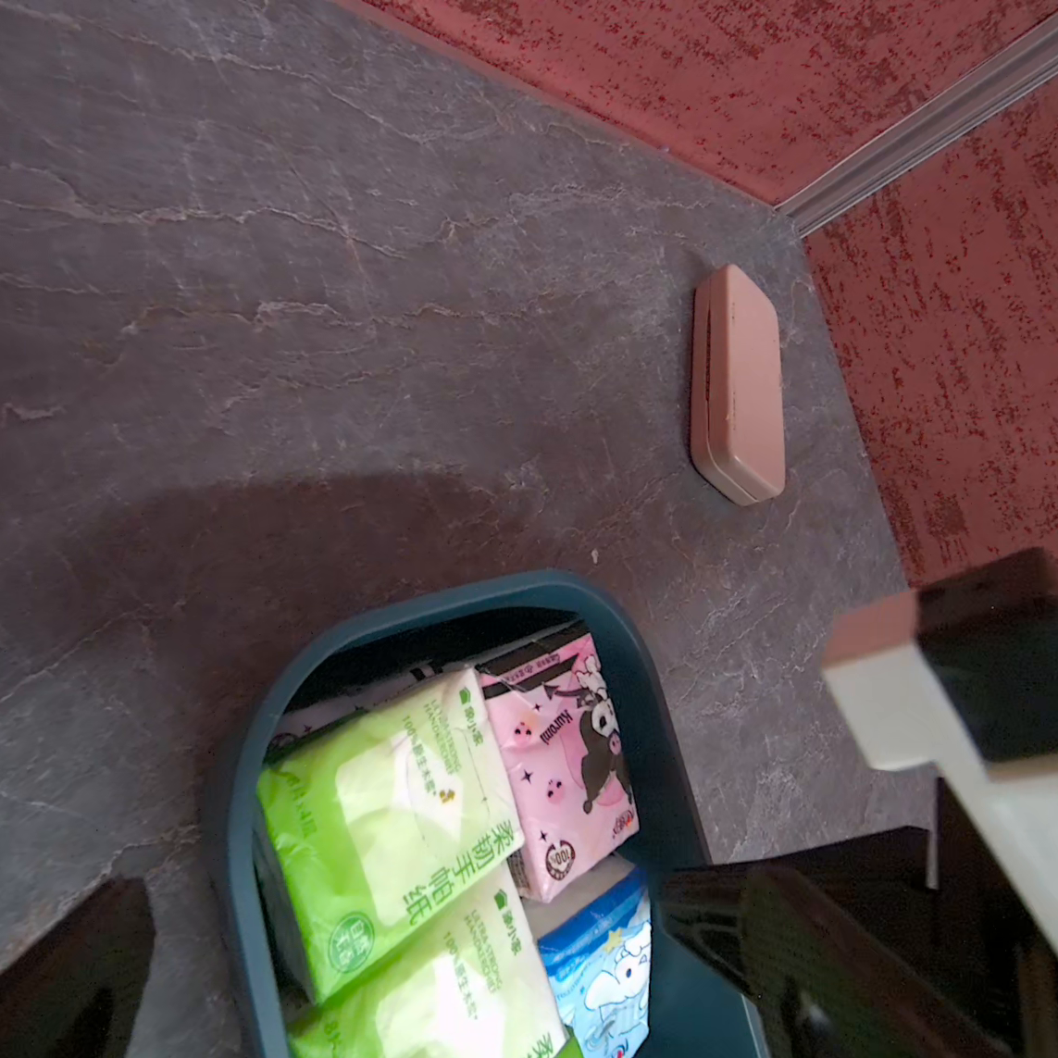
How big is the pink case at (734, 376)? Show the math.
Actual size: about 16.5 cm
Edge pixels: (729, 265), (740, 504)
Size in the image = sqrt((740 - 729)^2 + (504 - 265)^2) = 239 px
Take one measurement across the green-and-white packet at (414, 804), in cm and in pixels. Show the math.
Actual size: about 6.9 cm
Edge pixels: (287, 890), (498, 749)
Size in the image = sqrt((498 - 287)^2 + (890 - 749)^2) = 254 px
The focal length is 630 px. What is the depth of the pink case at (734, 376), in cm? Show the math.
Distance = focal length * actual size / size in the image = 630 * 16.5 / 239 = 43.5 cm
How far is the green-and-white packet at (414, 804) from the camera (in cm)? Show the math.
Distance = focal length * actual size / size in the image = 630 * 6.9 / 254 = 17.1 cm
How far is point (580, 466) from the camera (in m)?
0.34
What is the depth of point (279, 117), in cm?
27.4
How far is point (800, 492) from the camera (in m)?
0.51
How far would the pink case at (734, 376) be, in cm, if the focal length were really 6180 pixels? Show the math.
Distance = focal length * actual size / size in the image = 6180 * 16.5 / 239 = 426.7 cm
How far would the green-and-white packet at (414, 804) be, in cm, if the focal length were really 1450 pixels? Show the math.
Distance = focal length * actual size / size in the image = 1450 * 6.9 / 254 = 39.4 cm
